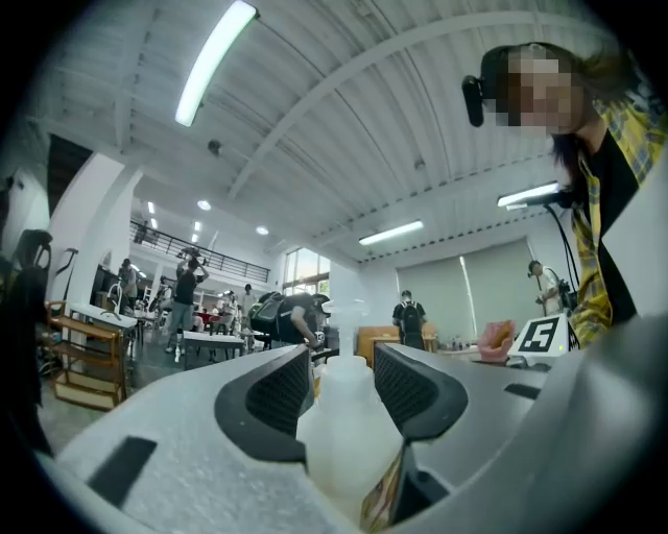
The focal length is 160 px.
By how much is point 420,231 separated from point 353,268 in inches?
84.66

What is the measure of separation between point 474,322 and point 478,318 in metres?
0.132

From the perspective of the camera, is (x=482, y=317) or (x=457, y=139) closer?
(x=457, y=139)

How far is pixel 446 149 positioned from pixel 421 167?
1.257 feet

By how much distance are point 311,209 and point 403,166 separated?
1580 mm

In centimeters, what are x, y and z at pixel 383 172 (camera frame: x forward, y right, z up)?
(187.0, 56.7, 126.4)

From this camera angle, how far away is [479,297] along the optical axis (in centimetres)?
287.3

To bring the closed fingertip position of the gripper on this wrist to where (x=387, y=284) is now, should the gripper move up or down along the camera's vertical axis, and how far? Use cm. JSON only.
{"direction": "down", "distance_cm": 39.9}

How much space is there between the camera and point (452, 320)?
10.326ft

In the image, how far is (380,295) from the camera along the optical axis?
4321 millimetres

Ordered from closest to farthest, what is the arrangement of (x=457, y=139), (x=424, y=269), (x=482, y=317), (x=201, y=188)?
1. (x=457, y=139)
2. (x=201, y=188)
3. (x=482, y=317)
4. (x=424, y=269)

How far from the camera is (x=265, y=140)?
51.08 inches

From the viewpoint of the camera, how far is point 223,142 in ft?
4.300

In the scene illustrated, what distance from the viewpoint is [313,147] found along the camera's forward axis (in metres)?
1.544

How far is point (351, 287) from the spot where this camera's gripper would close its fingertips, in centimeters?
484.8

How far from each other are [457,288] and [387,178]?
9.952ft

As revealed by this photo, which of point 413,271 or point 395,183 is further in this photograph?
point 413,271

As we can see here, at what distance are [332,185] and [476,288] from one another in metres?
3.730

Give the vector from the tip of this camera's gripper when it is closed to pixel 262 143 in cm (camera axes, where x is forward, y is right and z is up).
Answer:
(122.0, -84.0, 138.6)

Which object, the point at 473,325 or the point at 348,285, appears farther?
the point at 348,285

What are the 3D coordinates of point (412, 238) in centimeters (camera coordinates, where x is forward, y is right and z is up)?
(345.4, 167.3, 69.0)

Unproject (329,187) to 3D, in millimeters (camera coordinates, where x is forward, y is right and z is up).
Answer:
(2140, -163, 1172)

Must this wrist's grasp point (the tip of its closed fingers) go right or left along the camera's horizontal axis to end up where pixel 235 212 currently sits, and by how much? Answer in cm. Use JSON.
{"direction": "left", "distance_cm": 166.1}

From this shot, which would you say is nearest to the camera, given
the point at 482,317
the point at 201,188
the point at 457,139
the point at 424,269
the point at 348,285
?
the point at 457,139

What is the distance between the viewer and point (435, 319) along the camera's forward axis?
3.401 metres

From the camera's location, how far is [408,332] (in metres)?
2.404

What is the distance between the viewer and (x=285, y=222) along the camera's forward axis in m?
2.871
